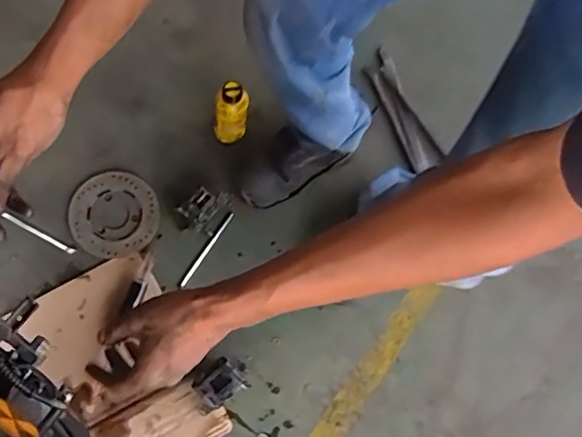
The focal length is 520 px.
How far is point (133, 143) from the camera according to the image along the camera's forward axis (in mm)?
1079

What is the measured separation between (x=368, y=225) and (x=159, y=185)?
0.755 meters

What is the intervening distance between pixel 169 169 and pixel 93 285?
0.989ft

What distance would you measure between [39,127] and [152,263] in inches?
23.67

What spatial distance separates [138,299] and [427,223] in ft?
2.268

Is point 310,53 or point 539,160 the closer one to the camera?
point 539,160

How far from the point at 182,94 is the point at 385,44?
45.0cm

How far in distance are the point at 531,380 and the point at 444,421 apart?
0.574 feet

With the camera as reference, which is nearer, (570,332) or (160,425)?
(160,425)

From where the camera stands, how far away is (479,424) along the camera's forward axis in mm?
972

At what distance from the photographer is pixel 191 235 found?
1001 mm

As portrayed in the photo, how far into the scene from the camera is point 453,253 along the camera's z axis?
36.1cm

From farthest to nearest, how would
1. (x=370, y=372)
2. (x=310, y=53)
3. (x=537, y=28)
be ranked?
(x=370, y=372), (x=310, y=53), (x=537, y=28)

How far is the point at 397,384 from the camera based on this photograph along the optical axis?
38.54 inches

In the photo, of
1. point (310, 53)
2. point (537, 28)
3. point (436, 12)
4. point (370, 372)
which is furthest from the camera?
point (436, 12)

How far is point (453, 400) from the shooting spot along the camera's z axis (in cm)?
99.0

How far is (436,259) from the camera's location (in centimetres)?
36.8

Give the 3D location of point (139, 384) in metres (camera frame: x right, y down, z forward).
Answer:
(-0.140, 0.154, 0.462)

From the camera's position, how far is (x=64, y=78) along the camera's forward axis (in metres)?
0.398

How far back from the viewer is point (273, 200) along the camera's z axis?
1.023 metres

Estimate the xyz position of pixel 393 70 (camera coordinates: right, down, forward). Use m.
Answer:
(0.208, -0.310, 1.179)

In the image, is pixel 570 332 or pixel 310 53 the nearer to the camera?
pixel 310 53

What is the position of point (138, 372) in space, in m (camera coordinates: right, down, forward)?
(-0.139, 0.141, 0.457)
